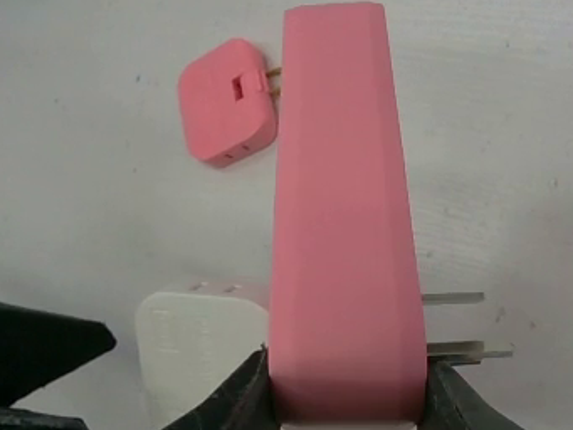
The point at (420, 237) is at a depth of 32 centimeters.
The real-world distance between the point at (63, 395) and the point at (467, 204) is approximately 29 centimeters.
Comparing the point at (294, 69) and the point at (63, 395), the more distant object is the point at (63, 395).
The point at (315, 195) lies at a distance from the point at (511, 141) of about 19 centimeters.
